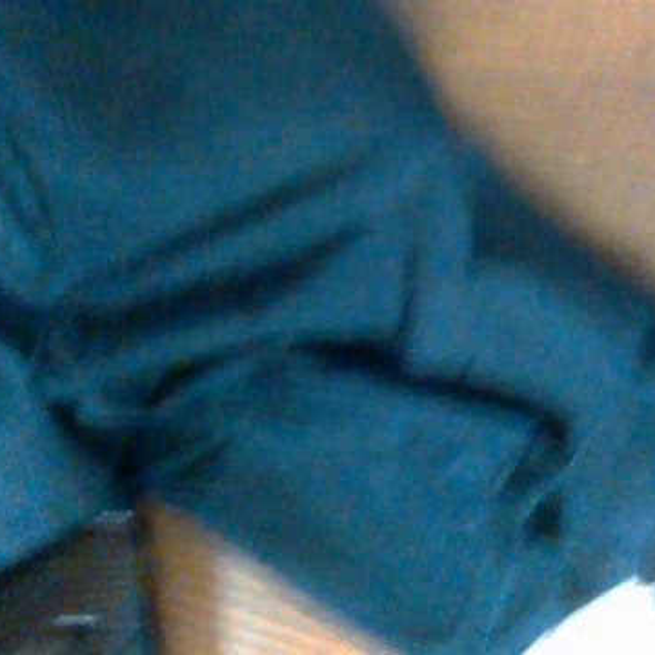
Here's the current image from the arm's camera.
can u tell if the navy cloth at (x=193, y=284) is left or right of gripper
left
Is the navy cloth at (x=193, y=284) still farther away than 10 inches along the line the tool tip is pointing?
no
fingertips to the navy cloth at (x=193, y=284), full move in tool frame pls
3.5 inches to the left, 0.8 inches down, 6.9 inches forward
